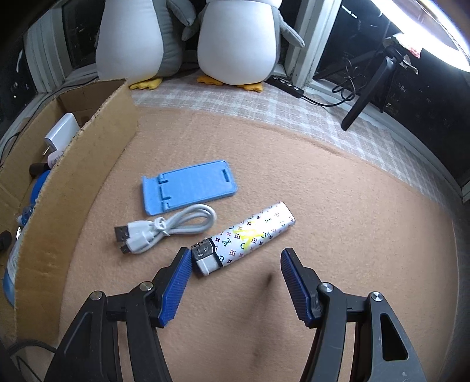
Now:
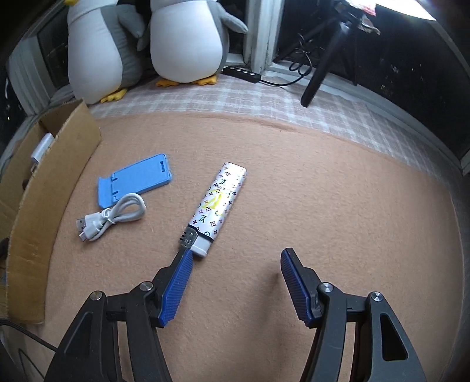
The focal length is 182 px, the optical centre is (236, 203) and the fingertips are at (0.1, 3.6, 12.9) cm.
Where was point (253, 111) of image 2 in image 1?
[304, 129]
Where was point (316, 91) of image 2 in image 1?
[356, 117]
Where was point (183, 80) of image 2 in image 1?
[229, 82]
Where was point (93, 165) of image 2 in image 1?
[129, 160]
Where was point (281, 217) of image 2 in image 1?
[337, 237]
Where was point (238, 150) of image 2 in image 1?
[298, 169]
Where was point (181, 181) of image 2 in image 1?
[247, 194]
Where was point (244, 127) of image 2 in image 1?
[300, 146]
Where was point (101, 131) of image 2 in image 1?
[138, 120]
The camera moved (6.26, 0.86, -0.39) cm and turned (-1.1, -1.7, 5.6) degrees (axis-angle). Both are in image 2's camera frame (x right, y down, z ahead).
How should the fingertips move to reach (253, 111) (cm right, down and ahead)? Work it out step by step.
In image 1: (304, 129)
Lens distortion: too large to triangulate
Depth by eye ≈ 21.2 cm
Right of the camera ≈ 2.3 cm
Down from the camera ≈ -11.9 cm
From the fingertips = (right, down, depth) - fingertips = (2.3, -11.9, 21.2) - (0.1, 3.6, 12.9) = (2.2, -15.5, 8.3) cm
Would closing now pinch that exact spot? no
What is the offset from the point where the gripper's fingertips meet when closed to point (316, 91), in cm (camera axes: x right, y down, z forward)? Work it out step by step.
In image 1: (356, 117)
Lens distortion: too large to triangulate
Depth by eye ≈ 20.9 cm
Right of the camera ≈ 11.7 cm
Down from the camera ≈ -16.5 cm
From the fingertips = (right, down, depth) - fingertips = (11.7, -16.5, 20.9) - (0.1, 3.6, 12.9) = (11.6, -20.1, 8.0) cm
Would closing now pinch that exact spot? no
